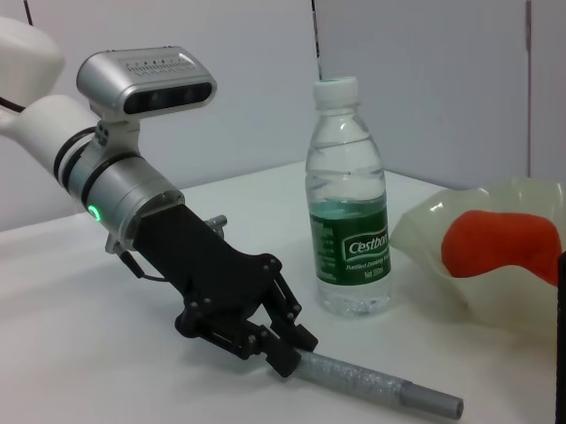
### What's the camera's distance to point (562, 140)? Reply in plain English.
The range from the camera to point (562, 140) is 575 mm.

### What's the camera's distance to point (518, 149)? Reply in plain English.
The range from the camera to point (518, 149) is 626 mm.

### What's the camera's distance to point (304, 123)? Reply in plain English.
The range from the camera to point (304, 123) is 954 mm.

### What's the camera's distance to point (537, 83)? Reply in plain English.
The range from the camera to point (537, 83) is 584 mm.

### What's the camera's distance to point (469, 365)? Reply in plain English.
The range from the camera to point (469, 365) is 376 mm.

### What's the camera's distance to point (219, 322)? Reply in plain English.
The range from the camera to point (219, 322) is 362 mm.

